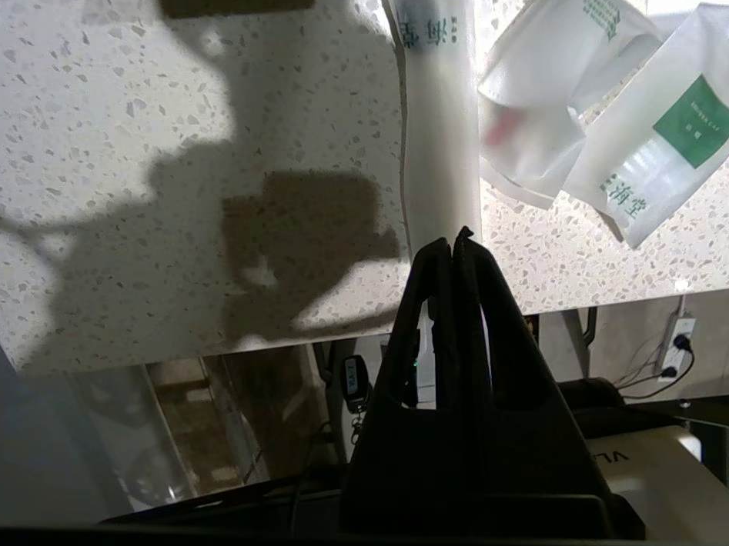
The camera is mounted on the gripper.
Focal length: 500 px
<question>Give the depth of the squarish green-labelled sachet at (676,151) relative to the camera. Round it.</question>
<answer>It's 21 centimetres away.</answer>
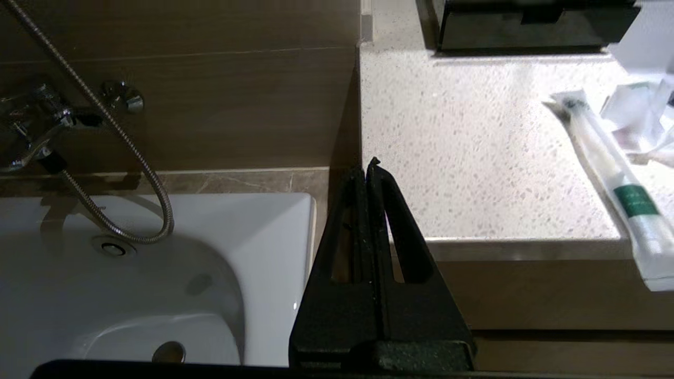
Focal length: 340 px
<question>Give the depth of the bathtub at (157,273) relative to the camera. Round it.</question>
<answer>It's 57 centimetres away.</answer>
